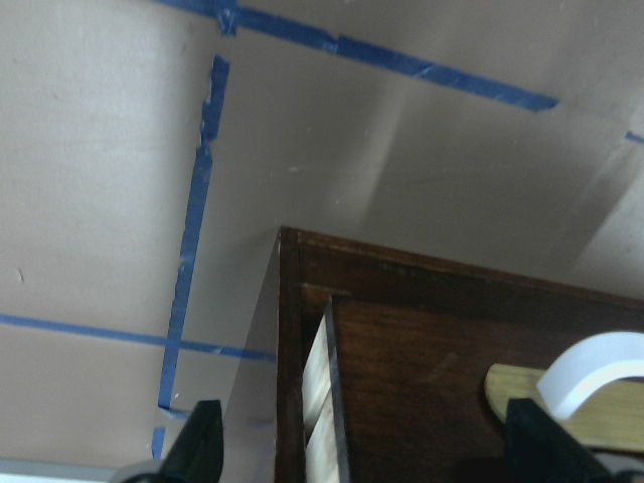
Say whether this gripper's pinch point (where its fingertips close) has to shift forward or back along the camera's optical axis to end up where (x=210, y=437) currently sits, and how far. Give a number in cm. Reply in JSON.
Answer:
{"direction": "back", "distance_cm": 2.9}

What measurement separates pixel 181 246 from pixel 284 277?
0.294 ft

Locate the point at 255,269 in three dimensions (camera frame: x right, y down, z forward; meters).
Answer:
(-0.047, 0.018, 0.317)

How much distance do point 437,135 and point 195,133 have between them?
0.448 feet

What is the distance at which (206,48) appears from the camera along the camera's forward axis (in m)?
0.234

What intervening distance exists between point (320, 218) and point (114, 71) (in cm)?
14.0

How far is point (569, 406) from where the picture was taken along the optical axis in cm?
18.2

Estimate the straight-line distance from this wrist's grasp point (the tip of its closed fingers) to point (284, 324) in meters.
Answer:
0.070

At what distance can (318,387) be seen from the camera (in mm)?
181

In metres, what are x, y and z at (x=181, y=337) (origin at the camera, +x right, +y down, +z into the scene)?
(-0.107, 0.071, 0.350)

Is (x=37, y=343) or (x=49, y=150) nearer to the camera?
(x=49, y=150)

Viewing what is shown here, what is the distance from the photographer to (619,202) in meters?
0.304

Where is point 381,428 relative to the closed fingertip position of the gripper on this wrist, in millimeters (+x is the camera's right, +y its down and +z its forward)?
(7, 7, 1)

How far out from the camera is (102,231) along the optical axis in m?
0.292

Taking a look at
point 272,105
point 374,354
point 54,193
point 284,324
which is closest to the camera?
point 374,354

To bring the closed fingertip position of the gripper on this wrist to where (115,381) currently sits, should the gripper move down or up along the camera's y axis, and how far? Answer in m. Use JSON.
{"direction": "down", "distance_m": 0.054}

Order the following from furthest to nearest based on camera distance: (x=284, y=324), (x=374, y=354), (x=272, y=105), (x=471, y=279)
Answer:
(x=471, y=279), (x=272, y=105), (x=284, y=324), (x=374, y=354)

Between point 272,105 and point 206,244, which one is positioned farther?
point 206,244

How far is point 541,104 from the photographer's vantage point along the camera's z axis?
0.261 metres

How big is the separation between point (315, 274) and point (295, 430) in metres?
0.101

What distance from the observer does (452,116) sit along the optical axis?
26.2 cm

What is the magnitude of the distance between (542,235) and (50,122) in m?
0.307

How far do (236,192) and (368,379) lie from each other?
0.150m

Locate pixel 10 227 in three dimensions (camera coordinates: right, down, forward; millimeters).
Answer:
(-193, -9, 286)

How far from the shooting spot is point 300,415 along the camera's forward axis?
182mm

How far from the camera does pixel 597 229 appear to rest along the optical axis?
31.5 centimetres
